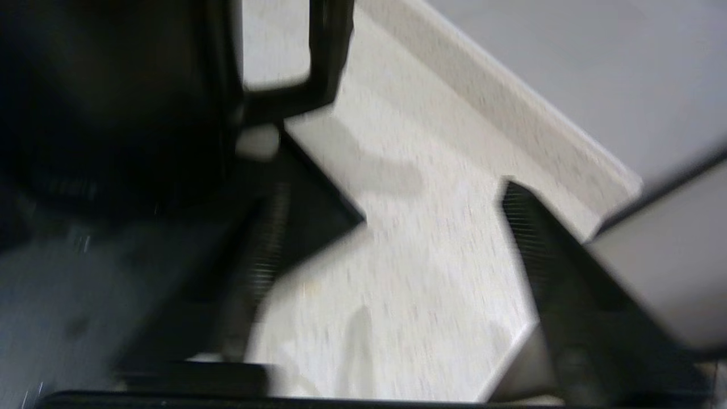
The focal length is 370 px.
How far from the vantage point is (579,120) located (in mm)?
332

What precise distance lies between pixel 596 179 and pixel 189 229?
0.333m

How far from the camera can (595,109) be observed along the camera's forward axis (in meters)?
0.320

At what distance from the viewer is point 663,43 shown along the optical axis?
0.884ft

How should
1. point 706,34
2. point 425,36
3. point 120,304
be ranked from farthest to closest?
point 425,36, point 706,34, point 120,304

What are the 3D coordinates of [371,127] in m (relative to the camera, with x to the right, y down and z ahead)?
(0.006, -0.069, 0.327)

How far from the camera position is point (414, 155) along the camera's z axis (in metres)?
0.323

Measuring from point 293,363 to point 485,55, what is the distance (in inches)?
12.83

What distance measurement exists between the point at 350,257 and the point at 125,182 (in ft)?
0.459

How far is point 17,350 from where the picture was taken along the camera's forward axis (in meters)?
0.166

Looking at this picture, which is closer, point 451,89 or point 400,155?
point 400,155

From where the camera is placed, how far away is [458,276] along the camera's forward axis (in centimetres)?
26.6

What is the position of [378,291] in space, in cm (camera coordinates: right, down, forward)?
(0.9, 5.7, 24.1)

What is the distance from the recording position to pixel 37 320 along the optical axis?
6.82 inches

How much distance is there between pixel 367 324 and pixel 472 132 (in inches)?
8.96

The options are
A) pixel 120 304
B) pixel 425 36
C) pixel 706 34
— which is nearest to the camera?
pixel 120 304

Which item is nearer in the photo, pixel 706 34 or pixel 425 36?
pixel 706 34

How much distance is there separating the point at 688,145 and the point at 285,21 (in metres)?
0.371

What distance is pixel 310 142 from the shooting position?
29.4 cm

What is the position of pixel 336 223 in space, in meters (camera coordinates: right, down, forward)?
(-0.020, 0.013, 0.254)

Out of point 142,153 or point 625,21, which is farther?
point 625,21

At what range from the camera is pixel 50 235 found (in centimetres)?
19.1

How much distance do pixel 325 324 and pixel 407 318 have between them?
0.054 metres
